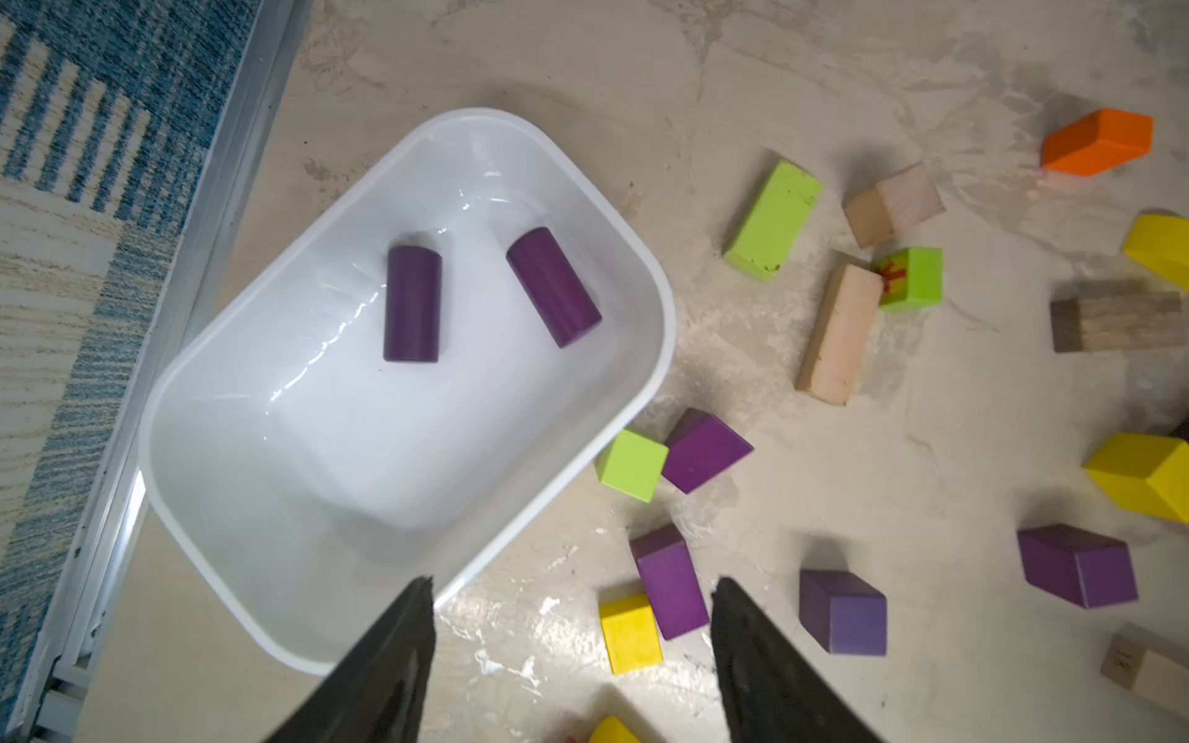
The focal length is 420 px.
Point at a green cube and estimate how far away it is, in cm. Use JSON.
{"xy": [778, 215], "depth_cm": 24.2}
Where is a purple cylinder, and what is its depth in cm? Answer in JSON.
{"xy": [551, 282], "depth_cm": 22.4}
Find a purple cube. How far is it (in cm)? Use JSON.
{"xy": [844, 607], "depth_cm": 21.9}
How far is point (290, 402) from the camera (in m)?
0.250
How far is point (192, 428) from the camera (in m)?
0.203
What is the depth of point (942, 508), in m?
0.250
